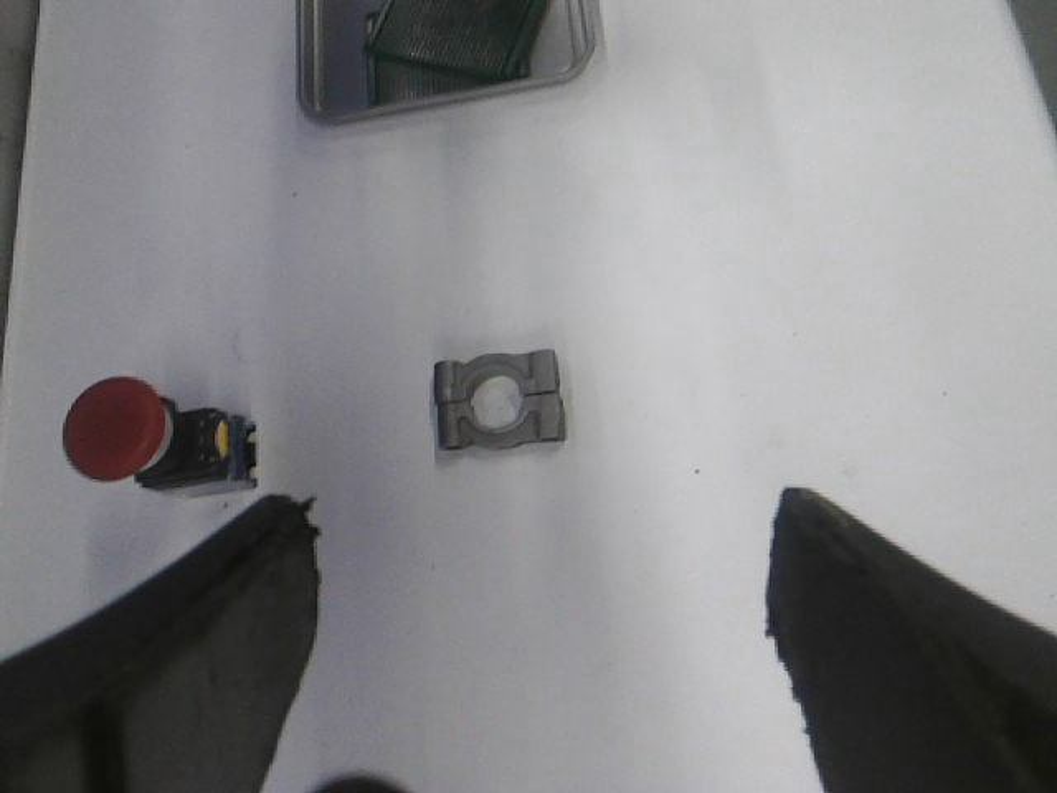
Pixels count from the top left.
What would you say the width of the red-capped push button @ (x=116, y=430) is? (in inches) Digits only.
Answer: 1.4
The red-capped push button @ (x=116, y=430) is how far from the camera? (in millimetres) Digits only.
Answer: 286
